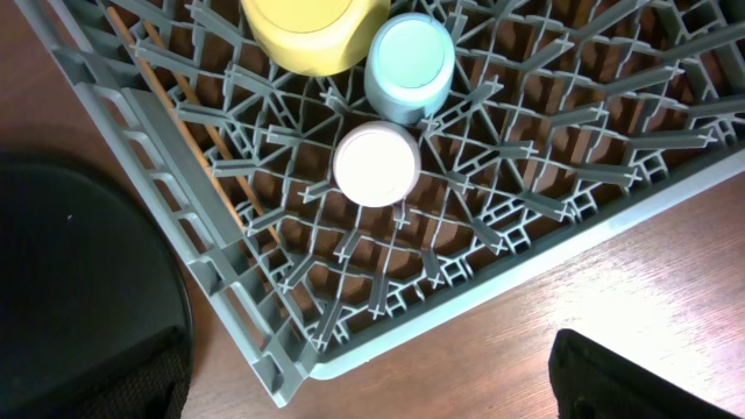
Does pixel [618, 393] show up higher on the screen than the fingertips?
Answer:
no
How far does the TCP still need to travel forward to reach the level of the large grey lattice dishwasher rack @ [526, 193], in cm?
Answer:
25.6
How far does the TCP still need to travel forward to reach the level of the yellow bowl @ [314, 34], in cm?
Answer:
22.4
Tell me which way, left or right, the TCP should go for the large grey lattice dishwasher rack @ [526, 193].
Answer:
right
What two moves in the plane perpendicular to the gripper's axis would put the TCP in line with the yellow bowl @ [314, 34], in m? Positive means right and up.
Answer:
[-0.040, 0.073]
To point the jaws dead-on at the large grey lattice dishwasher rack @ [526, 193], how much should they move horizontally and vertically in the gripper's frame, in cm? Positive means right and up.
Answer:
[14.6, -6.3]
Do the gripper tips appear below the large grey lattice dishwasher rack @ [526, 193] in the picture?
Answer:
yes
